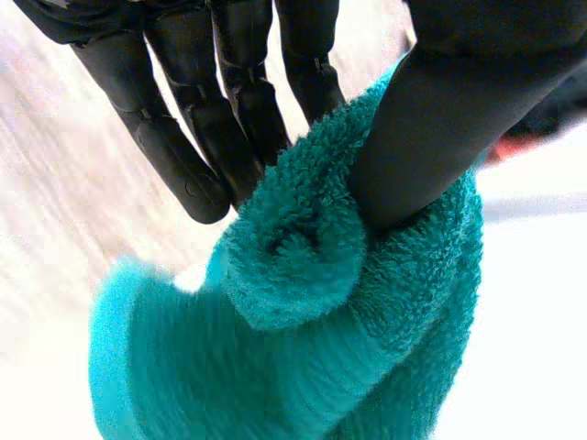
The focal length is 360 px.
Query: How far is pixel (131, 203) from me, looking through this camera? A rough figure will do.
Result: 58 cm
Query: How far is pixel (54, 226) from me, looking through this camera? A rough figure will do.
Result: 53 cm
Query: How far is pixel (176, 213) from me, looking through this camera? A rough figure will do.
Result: 62 cm
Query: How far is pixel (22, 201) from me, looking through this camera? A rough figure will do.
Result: 51 cm
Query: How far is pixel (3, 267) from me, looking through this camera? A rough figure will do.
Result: 49 cm
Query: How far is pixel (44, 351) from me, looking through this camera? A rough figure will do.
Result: 52 cm
